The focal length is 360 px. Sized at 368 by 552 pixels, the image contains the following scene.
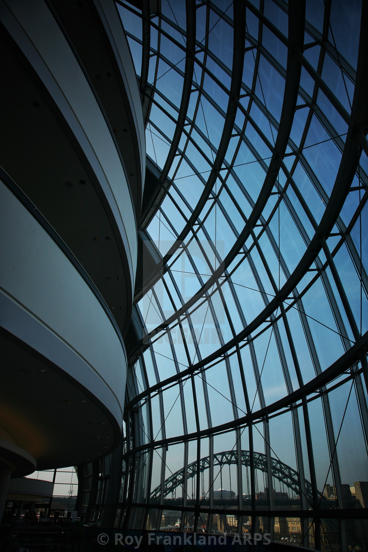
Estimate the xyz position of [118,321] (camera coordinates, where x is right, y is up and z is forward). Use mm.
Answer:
(-3217, -2261, 17797)

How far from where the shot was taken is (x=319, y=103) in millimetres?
11125

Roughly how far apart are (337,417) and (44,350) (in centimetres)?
1001

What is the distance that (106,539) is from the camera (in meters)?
16.3

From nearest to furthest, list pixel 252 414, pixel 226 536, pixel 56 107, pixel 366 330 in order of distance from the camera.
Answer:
pixel 56 107
pixel 366 330
pixel 226 536
pixel 252 414

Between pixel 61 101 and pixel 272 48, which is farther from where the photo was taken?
pixel 272 48

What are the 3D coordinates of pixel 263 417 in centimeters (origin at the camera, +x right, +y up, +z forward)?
(354, -634, 1614)

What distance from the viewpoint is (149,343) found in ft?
87.5

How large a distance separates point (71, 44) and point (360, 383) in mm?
12407

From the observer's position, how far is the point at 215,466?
61.3 feet

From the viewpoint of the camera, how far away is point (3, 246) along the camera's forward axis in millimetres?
5520

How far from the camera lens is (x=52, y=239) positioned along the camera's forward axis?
22.7 feet

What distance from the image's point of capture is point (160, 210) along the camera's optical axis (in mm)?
23016

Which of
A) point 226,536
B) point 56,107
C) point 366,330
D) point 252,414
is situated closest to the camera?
point 56,107

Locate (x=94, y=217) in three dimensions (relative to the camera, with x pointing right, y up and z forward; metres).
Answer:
(-2.74, 1.80, 11.03)

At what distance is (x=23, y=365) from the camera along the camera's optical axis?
23.2 feet

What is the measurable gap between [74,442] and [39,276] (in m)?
10.7

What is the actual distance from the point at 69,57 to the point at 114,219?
4268mm

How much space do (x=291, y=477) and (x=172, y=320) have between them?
12.3 meters

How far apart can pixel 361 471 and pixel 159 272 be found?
16.4m

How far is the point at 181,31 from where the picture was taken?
16219 millimetres

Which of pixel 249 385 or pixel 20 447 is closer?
pixel 20 447

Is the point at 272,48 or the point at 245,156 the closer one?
the point at 272,48
